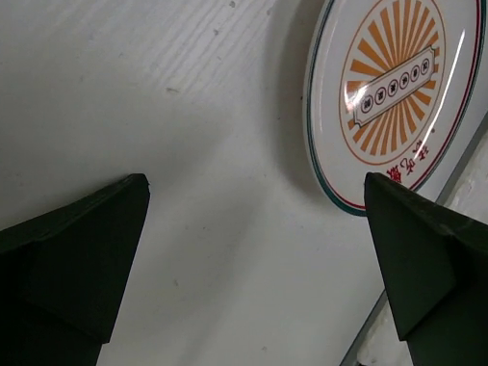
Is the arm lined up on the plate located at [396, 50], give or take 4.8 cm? no
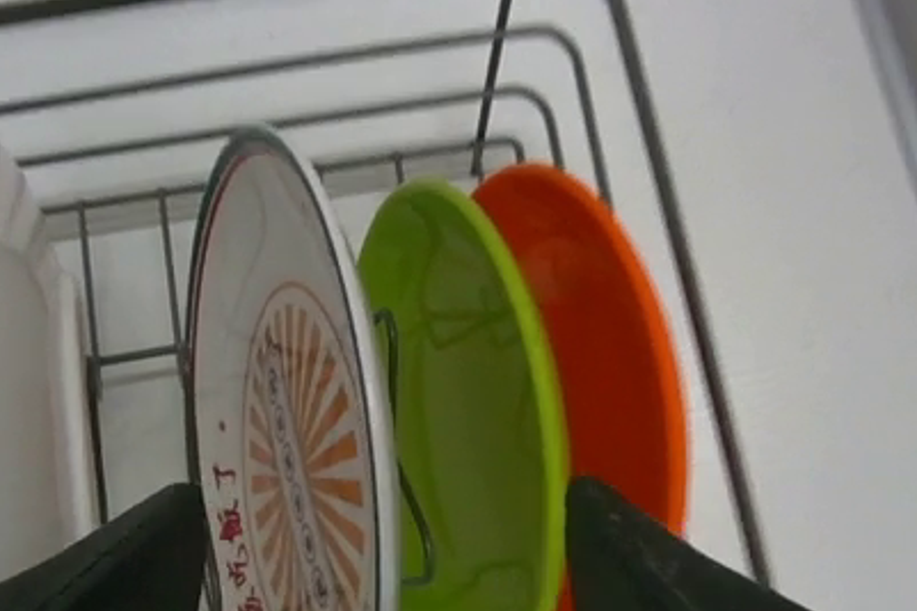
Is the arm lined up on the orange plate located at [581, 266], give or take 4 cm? no
